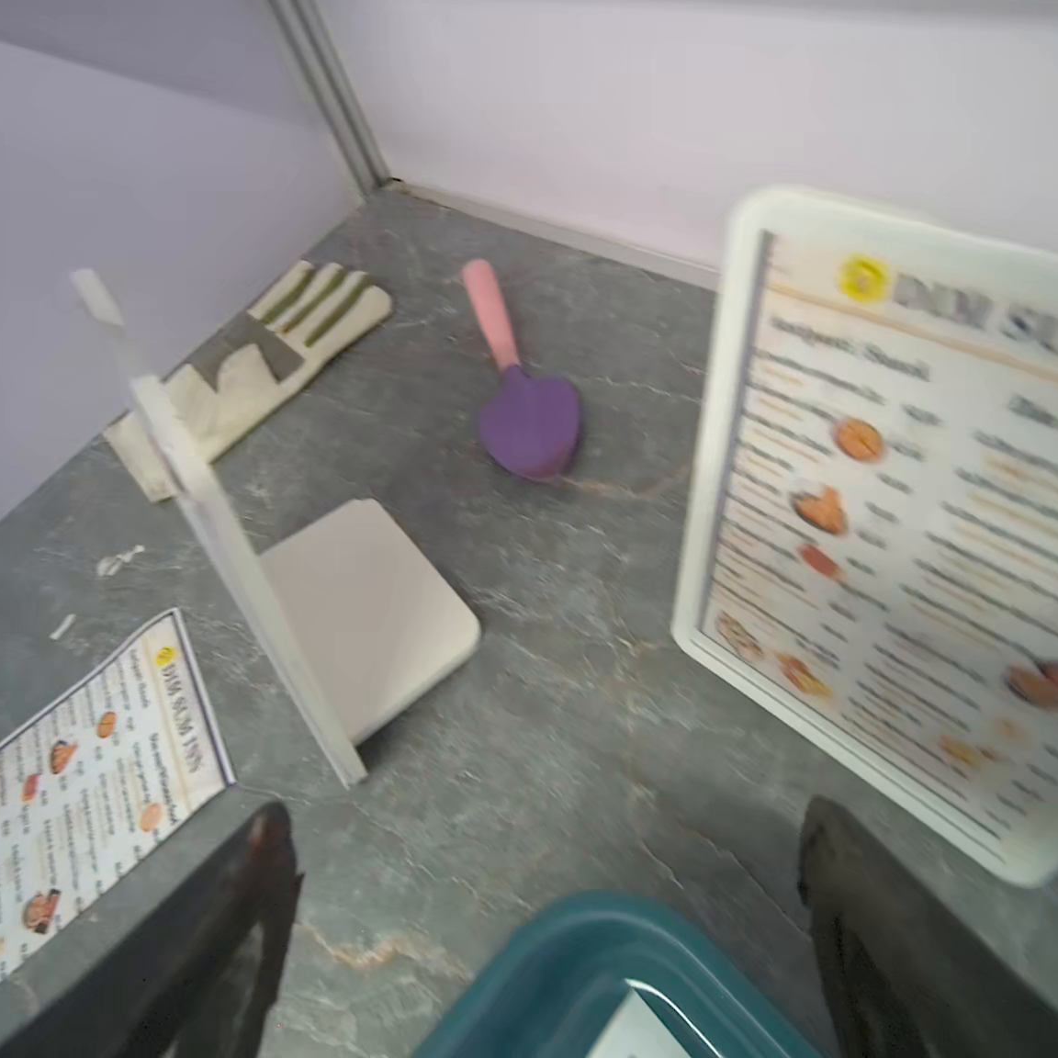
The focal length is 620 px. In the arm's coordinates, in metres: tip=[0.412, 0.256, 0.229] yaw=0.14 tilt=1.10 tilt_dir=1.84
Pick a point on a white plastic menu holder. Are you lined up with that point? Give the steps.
White plastic menu holder: pixel (1056, 516)
Spot straight below the gripper: (668, 926)
Offset right in the picture ≈ 0.123 m
Offset up in the picture ≈ 0.079 m
Picture right, in the arm's axes = (cos(yaw), sin(yaw)) = (cos(0.14), sin(0.14)) = (0.990, 0.140)
Picture up, in the arm's axes = (-sin(yaw), cos(yaw)) = (-0.140, 0.990)
Move = offset right * picture right + offset up * picture up = 0.123 * (0.990, 0.140) + 0.079 * (-0.140, 0.990) = (0.111, 0.095) m
Goal = tip + move = (0.412, 0.256) + (0.111, 0.095) = (0.523, 0.351) m
Distance to move = sqrt(0.111^2 + 0.095^2) = 0.146 m
Lined up (within 0.02 m)? 0.146 >= 0.02, so no
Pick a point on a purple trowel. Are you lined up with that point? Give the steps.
Purple trowel: pixel (530, 424)
Spot straight below the gripper: (668, 926)
Offset right in the picture ≈ -0.066 m
Offset up in the picture ≈ 0.273 m
Picture right, in the arm's axes = (cos(yaw), sin(yaw)) = (cos(0.14), sin(0.14)) = (0.990, 0.140)
Picture up, in the arm's axes = (-sin(yaw), cos(yaw)) = (-0.140, 0.990)
Move = offset right * picture right + offset up * picture up = -0.066 * (0.990, 0.140) + 0.273 * (-0.140, 0.990) = (-0.104, 0.261) m
Goal = tip + move = (0.412, 0.256) + (-0.104, 0.261) = (0.308, 0.517) m
Distance to move = sqrt((-0.104)^2 + 0.261^2) = 0.281 m
Lined up (within 0.02 m)? 0.281 >= 0.02, so no
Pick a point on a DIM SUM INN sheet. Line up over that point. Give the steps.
DIM SUM INN sheet: pixel (39, 826)
Spot straight below the gripper: (668, 926)
Offset right in the picture ≈ -0.366 m
Offset up in the picture ≈ 0.046 m
Picture right, in the arm's axes = (cos(yaw), sin(yaw)) = (cos(0.14), sin(0.14)) = (0.990, 0.140)
Picture up, in the arm's axes = (-sin(yaw), cos(yaw)) = (-0.140, 0.990)
Move = offset right * picture right + offset up * picture up = -0.366 * (0.990, 0.140) + 0.046 * (-0.140, 0.990) = (-0.369, -0.006) m
Goal = tip + move = (0.412, 0.256) + (-0.369, -0.006) = (0.043, 0.250) m
Distance to move = sqrt((-0.369)^2 + (-0.006)^2) = 0.369 m
Lined up already (within 0.02 m)? 0.369 >= 0.02, so no
